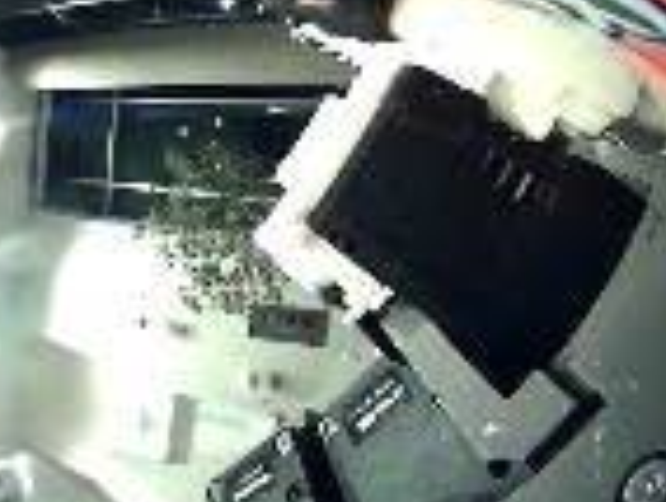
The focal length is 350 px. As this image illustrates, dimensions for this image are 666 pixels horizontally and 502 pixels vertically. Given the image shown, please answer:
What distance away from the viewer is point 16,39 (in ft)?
7.710

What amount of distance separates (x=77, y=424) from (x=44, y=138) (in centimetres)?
346.3

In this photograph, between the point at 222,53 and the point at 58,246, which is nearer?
the point at 222,53

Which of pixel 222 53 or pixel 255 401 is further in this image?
pixel 255 401

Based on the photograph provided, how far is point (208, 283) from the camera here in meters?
2.525

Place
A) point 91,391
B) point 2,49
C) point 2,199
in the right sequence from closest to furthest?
point 2,49 → point 2,199 → point 91,391

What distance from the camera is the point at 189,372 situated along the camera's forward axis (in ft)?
11.482

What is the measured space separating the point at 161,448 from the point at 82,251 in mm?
2372

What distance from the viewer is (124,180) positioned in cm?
354.6

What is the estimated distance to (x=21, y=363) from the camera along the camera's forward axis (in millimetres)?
3370

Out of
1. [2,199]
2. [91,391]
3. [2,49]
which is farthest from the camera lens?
[91,391]

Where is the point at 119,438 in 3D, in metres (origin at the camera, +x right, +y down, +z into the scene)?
(-2.162, 2.302, 3.543)

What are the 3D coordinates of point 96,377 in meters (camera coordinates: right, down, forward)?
(-2.453, 1.594, 3.490)

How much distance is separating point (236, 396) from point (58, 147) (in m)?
3.514

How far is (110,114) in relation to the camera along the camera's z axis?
339.0 centimetres

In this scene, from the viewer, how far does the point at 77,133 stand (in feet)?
11.068

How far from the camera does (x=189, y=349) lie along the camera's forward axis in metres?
3.488

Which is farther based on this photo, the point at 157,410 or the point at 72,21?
the point at 157,410

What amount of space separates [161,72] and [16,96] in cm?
205.2

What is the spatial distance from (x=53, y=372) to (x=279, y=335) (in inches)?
106.42

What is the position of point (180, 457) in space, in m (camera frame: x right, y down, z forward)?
(-1.464, 2.388, 3.643)

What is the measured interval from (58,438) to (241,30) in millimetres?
4978

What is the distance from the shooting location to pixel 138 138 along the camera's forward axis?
138.76 inches
